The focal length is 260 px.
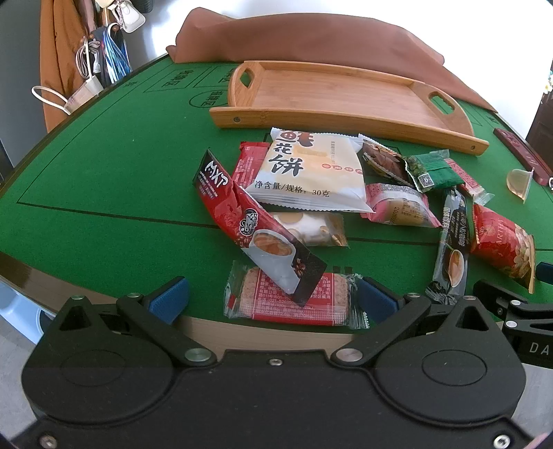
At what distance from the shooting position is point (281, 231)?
145mm

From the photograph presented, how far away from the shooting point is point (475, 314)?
0.068 metres

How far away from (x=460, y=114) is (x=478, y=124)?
5.97 inches

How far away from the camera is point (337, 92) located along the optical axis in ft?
1.190

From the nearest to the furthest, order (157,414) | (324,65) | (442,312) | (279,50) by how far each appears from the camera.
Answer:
1. (157,414)
2. (442,312)
3. (324,65)
4. (279,50)

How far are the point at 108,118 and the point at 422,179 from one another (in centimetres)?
45.6

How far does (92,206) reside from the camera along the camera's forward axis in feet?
0.672

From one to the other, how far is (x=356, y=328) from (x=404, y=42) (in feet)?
2.296

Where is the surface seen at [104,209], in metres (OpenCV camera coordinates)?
(-0.157, -0.009, 0.202)

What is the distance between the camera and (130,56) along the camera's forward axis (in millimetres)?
928

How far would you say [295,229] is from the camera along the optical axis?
0.173m

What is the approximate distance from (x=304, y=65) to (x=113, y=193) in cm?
40.3

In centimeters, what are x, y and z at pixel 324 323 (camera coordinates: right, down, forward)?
(2.8, 5.9, 13.6)

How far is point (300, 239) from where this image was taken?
17.2cm

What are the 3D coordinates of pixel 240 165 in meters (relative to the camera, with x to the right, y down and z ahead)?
(-0.029, -0.045, 0.216)

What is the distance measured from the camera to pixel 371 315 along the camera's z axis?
0.386 ft

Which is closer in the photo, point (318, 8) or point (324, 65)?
point (324, 65)

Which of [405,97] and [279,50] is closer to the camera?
[405,97]

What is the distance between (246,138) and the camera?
275mm

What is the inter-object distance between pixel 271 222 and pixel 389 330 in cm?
9.5

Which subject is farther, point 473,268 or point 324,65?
point 324,65

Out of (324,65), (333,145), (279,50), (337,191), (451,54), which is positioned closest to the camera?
(337,191)

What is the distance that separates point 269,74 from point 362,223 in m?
0.357
